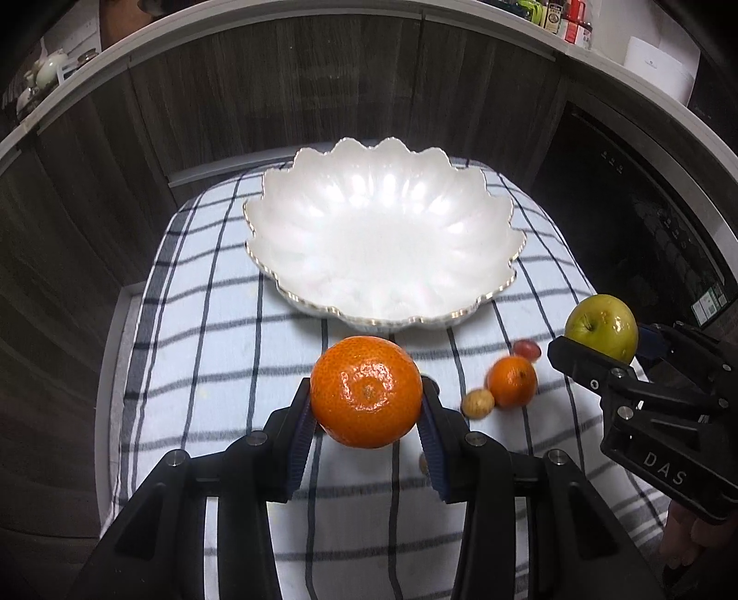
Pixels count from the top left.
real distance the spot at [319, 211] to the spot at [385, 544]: 35.1 centimeters.
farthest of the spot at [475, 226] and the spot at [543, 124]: The spot at [543, 124].
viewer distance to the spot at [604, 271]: 49.5 centimeters.
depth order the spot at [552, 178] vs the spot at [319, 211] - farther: The spot at [552, 178].
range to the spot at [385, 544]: 16.1 centimeters.
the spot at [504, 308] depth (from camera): 27.9 centimeters.
